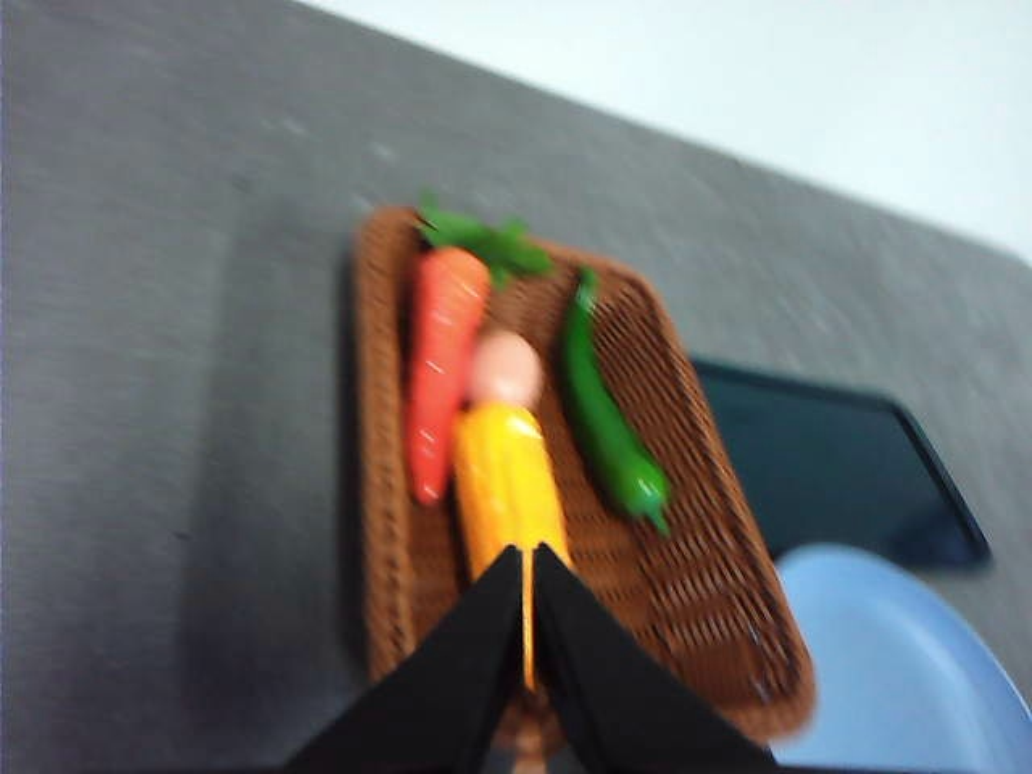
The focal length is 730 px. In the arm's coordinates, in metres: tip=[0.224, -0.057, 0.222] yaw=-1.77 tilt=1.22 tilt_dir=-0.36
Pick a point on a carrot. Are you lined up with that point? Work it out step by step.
Carrot: pixel (441, 368)
Where the gripper would land if it went straight down: below the picture
Error right in the picture ≈ 0.013 m
Error up in the picture ≈ 0.210 m
Picture right, in the arm's axes = (cos(yaw), sin(yaw)) = (cos(-1.77), sin(-1.77)) = (-0.198, -0.980)
Picture up, in the arm's axes = (-sin(yaw), cos(yaw)) = (0.980, -0.198)
Move = error right × picture right + error up × picture up = 0.013 × (-0.198, -0.980) + 0.210 × (0.980, -0.198) = (0.203, -0.054) m
New position = tip + move = (0.224, -0.057) + (0.203, -0.054) = (0.427, -0.111) m
Distance to move = √(0.203² + (-0.054)²) = 0.210 m
Lined up (within 0.02 m)? 0.210 ≥ 0.02, so no
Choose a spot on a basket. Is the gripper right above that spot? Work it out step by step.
Basket: pixel (711, 600)
Where the gripper would land if it went straight down: below the picture
Error right in the picture ≈ 0.167 m
Error up in the picture ≈ 0.124 m
Picture right, in the arm's axes = (cos(yaw), sin(yaw)) = (cos(-1.77), sin(-1.77)) = (-0.198, -0.980)
Picture up, in the arm's axes = (-sin(yaw), cos(yaw)) = (0.980, -0.198)
Move = error right × picture right + error up × picture up = 0.167 × (-0.198, -0.980) + 0.124 × (0.980, -0.198) = (0.088, -0.188) m
New position = tip + move = (0.224, -0.057) + (0.088, -0.188) = (0.312, -0.245) m
Distance to move = √(0.088² + (-0.188)²) = 0.208 m
Lined up (within 0.02 m)? 0.208 ≥ 0.02, so no
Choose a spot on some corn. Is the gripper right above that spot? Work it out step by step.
Corn: pixel (505, 487)
Where the gripper would land if it went straight down: below the picture
Error right in the picture ≈ 0.047 m
Error up in the picture ≈ 0.140 m
Picture right, in the arm's axes = (cos(yaw), sin(yaw)) = (cos(-1.77), sin(-1.77)) = (-0.198, -0.980)
Picture up, in the arm's axes = (-sin(yaw), cos(yaw)) = (0.980, -0.198)
Move = error right × picture right + error up × picture up = 0.047 × (-0.198, -0.980) + 0.140 × (0.980, -0.198) = (0.128, -0.074) m
New position = tip + move = (0.224, -0.057) + (0.128, -0.074) = (0.352, -0.131) m
Distance to move = √(0.128² + (-0.074)²) = 0.148 m
Lined up (within 0.02 m)? 0.148 ≥ 0.02, so no
